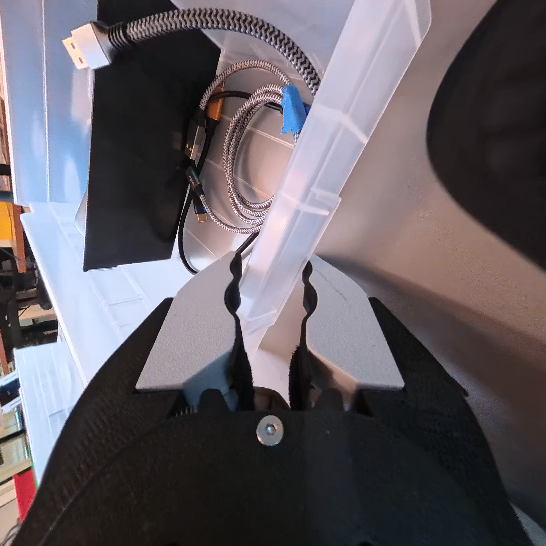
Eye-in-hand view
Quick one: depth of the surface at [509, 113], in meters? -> 0.073
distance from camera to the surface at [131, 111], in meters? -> 0.145
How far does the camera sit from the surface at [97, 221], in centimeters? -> 16.9
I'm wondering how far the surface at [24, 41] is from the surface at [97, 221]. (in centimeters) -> 17.9
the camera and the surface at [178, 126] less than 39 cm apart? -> Yes.
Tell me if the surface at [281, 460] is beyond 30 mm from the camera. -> Yes.
